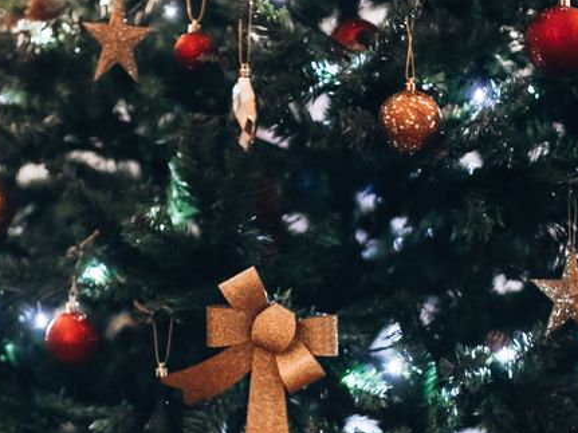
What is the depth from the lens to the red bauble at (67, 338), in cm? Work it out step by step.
Edges: (70, 305), (70, 363)
Real span across the view ~ 5.6 cm
Span in the image = 363 - 305 = 58 px
Focal length ~ 1400 px
Depth = focal length * real span / span in the image = 1400 * 5.6 / 58 = 135.2 cm
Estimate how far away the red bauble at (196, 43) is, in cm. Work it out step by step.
Edges: (194, 24), (194, 67)
Real span across the view ~ 4.2 cm
Span in the image = 67 - 24 = 43 px
Depth = focal length * real span / span in the image = 1400 * 4.2 / 43 = 136.7 cm
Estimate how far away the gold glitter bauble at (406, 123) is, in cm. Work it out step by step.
Edges: (388, 141), (432, 97)
Real span across the view ~ 5.6 cm
Span in the image = sqrt((432 - 388)**2 + (141 - 97)**2) = 62 px
Depth = focal length * real span / span in the image = 1400 * 5.6 / 62 = 126.5 cm
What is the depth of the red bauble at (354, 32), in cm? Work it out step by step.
Edges: (331, 34), (377, 34)
Real span across the view ~ 4.7 cm
Span in the image = 377 - 331 = 46 px
Depth = focal length * real span / span in the image = 1400 * 4.7 / 46 = 143.0 cm
